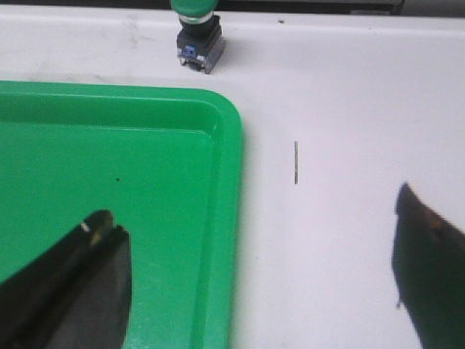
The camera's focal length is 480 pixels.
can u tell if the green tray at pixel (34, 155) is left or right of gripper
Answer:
left
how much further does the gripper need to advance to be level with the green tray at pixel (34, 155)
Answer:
245 mm
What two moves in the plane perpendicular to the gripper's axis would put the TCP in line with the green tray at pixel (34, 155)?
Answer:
left by 173 mm / down by 97 mm
